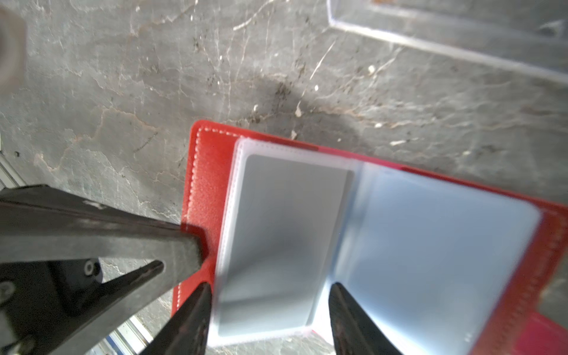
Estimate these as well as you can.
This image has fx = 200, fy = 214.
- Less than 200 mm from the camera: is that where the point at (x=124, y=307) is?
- yep
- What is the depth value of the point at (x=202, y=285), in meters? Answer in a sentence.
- The camera sees the point at (x=202, y=285) at a depth of 0.082 m.
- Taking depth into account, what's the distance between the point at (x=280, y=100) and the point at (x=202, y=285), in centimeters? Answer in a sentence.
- The segment joining the point at (x=280, y=100) and the point at (x=202, y=285) has a length of 9.8 cm.
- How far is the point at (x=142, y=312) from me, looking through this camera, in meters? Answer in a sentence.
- From the viewpoint of this photo, the point at (x=142, y=312) is 0.205 m away.
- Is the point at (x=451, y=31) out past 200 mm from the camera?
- nope
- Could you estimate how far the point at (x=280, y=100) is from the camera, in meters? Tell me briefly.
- The point at (x=280, y=100) is at a depth of 0.119 m.
